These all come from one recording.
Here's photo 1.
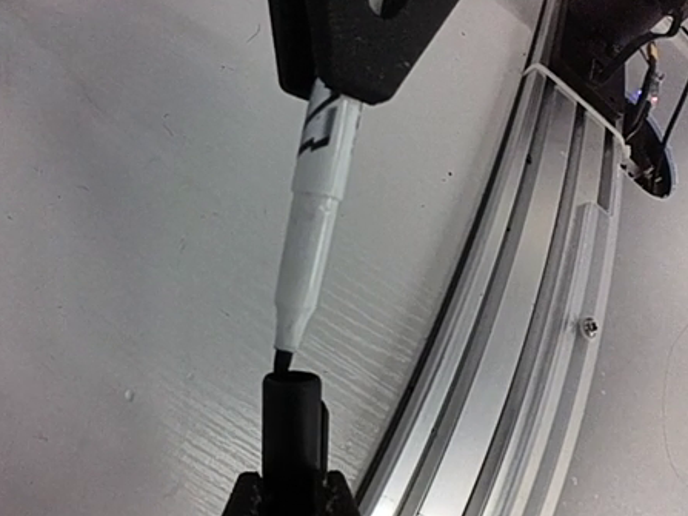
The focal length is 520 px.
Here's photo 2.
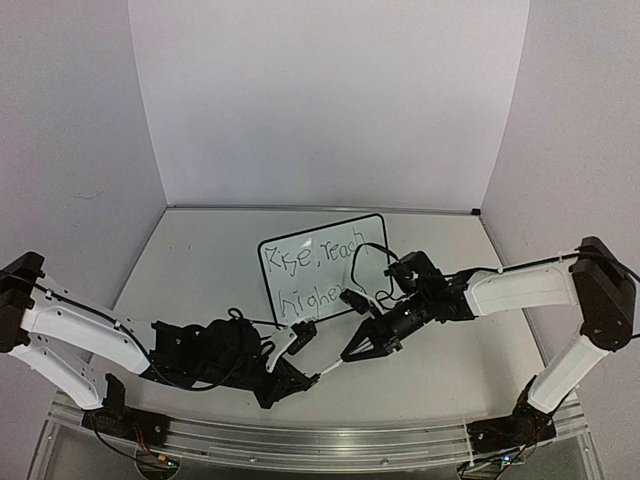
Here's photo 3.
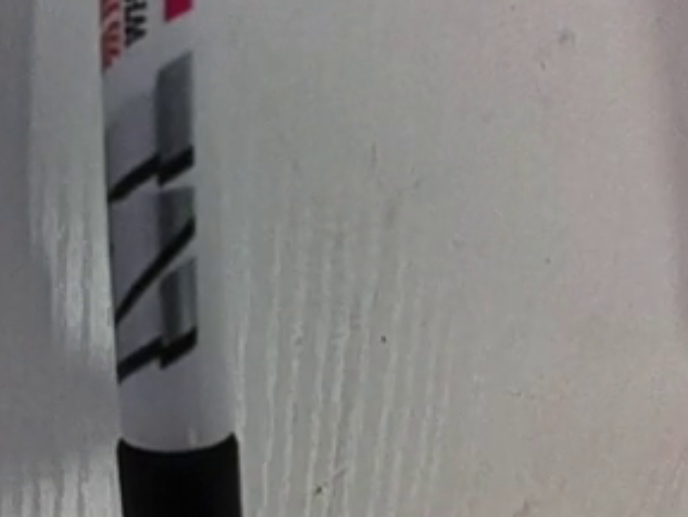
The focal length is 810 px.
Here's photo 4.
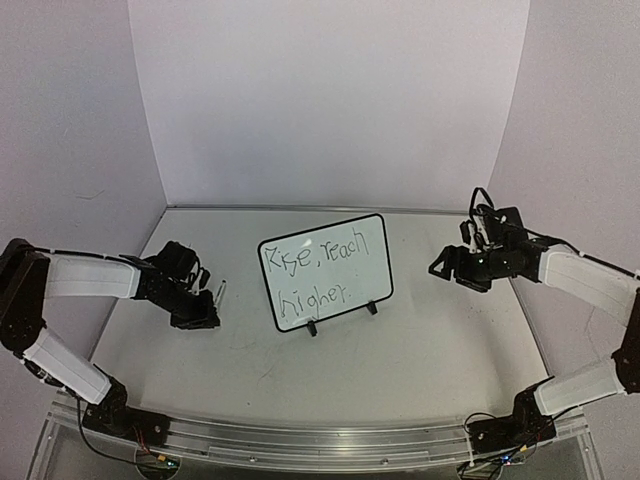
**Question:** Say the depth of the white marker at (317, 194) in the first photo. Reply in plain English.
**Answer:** 9.2 cm.

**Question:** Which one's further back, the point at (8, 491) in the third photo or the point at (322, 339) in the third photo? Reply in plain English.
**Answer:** The point at (322, 339) in the third photo is the farther one.

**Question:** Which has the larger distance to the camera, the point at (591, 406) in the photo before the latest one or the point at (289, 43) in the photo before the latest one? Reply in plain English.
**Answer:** The point at (591, 406) in the photo before the latest one is farther.

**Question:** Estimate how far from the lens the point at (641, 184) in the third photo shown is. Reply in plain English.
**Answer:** Depth: 16.8 cm.

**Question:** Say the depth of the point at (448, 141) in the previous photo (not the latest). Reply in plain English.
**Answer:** Approximately 13.6 cm.

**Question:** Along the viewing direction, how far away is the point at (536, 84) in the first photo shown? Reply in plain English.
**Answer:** The point at (536, 84) in the first photo shown sits about 32.6 cm away.

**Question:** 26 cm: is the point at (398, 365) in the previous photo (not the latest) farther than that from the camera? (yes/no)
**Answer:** no

